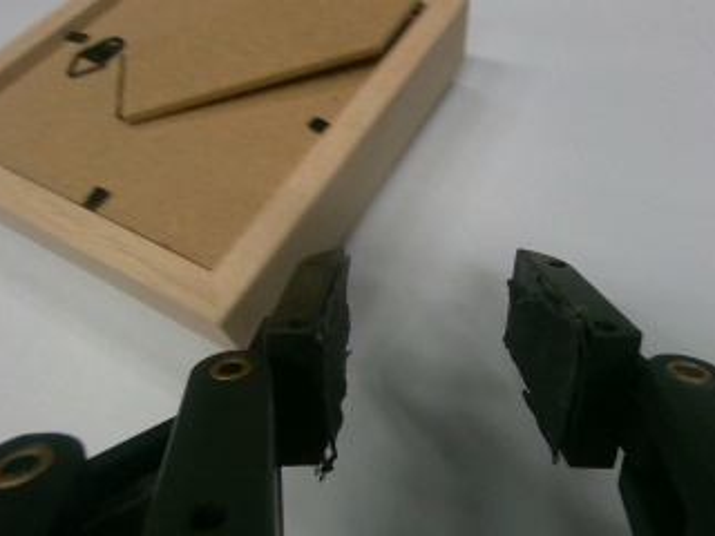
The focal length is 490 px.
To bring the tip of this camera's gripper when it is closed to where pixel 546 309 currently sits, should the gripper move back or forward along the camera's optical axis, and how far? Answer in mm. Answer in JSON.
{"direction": "back", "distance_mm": 30}

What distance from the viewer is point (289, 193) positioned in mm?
114

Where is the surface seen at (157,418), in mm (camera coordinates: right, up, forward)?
(-48, -37, 119)

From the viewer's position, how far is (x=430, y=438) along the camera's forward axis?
4.35 inches

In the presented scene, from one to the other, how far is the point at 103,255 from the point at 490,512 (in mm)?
100

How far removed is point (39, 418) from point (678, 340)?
15.9cm

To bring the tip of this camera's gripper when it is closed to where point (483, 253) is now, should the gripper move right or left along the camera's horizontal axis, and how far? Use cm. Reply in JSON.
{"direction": "right", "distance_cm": 2.1}

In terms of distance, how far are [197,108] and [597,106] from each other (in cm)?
12.7

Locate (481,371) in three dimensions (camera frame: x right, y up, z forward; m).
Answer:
(0.030, -0.025, 0.117)

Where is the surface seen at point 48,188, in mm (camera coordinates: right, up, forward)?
(-79, 20, 127)

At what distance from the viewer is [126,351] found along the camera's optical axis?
13.0 centimetres

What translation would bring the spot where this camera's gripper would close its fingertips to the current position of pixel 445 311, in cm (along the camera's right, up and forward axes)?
(0.9, -0.5, 1.5)

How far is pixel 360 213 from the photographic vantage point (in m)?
0.144

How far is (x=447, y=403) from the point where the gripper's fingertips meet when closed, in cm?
2.7

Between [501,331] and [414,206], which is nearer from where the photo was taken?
[501,331]

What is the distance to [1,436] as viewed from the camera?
12.2 cm

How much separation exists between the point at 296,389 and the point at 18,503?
0.113 ft

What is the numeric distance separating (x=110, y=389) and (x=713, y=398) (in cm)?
12.7

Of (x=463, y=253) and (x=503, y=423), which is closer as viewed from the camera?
(x=503, y=423)

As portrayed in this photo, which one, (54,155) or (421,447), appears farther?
(54,155)

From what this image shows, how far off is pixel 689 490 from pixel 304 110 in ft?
0.383

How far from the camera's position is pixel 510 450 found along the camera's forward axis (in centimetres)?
10.7

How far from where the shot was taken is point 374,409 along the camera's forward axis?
0.379 feet

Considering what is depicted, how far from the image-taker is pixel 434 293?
0.129 metres

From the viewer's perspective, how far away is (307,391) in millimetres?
74
